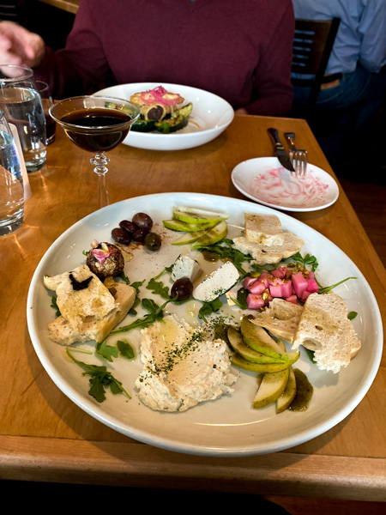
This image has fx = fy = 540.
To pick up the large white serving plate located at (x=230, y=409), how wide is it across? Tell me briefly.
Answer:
Somewhere near 301 mm.
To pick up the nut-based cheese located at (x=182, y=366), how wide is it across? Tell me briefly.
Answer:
Somewhere near 87 mm.
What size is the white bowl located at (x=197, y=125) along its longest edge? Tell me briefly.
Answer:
Around 214 mm, longest side.
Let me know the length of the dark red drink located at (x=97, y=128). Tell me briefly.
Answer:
close to 71 mm
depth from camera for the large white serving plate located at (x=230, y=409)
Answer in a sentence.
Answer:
It's roughly 446 mm from the lens.
